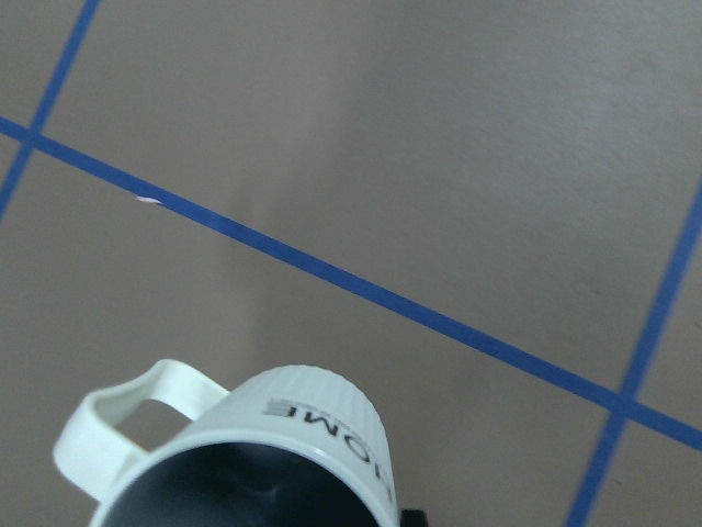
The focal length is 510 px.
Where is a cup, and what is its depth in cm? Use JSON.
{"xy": [296, 412], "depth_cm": 12.5}
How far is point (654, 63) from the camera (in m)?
0.292
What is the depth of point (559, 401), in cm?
28.0
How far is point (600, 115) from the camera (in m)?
0.293
